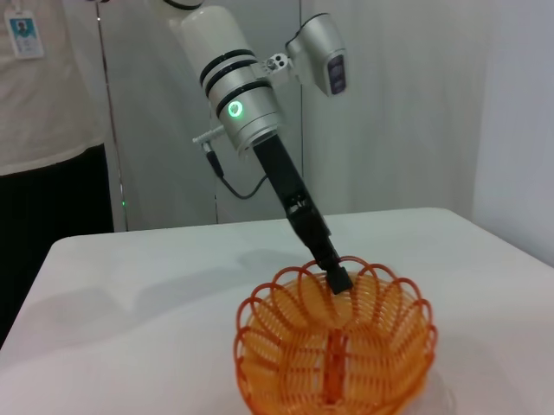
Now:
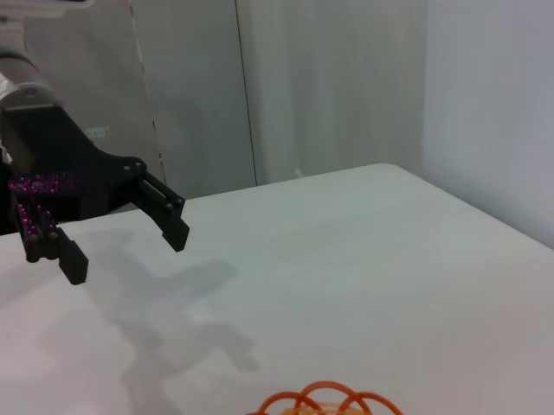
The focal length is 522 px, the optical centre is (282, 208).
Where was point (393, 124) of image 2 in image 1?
[446, 173]
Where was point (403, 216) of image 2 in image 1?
[453, 251]
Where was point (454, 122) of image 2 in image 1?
[505, 172]
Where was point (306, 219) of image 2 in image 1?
[361, 244]
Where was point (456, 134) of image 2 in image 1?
[507, 183]
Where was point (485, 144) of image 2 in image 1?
[534, 193]
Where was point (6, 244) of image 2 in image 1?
[95, 239]
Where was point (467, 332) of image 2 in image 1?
[510, 347]
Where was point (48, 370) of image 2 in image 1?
[134, 337]
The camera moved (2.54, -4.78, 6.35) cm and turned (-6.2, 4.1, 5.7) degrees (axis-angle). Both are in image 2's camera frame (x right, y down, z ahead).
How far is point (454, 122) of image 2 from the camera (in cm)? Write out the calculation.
Match in image 1: (505, 172)
Lens distortion: small
Corrected for the turn = (505, 172) rotated by (6.2, -4.1, -5.7) degrees = (458, 96)
Parallax in y = 96 - 122 = -26 px
Pixels from centre = 96 - 208 = -112 px
Depth = (focal length * move down - pixels from centre * move ahead) / parallax = (522 * (-4.78) - (-112) * 6.35) / (-26) = (-2495.16 - (-711.2)) / (-26) = -1783.96 / (-26) = 68.6 cm
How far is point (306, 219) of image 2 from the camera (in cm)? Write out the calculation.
Match in image 1: (361, 244)
Lens distortion: small
Corrected for the turn = (361, 244) rotated by (6.2, -4.1, -5.7) degrees = (323, 181)
Parallax in y = 181 - 219 = -38 px
Pixels from centre = 181 - 208 = -27 px
Depth = (focal length * move down - pixels from centre * move ahead) / parallax = (522 * (-4.78) - (-27) * 6.35) / (-38) = (-2495.16 - (-171.45)) / (-38) = -2323.71 / (-38) = 61.2 cm
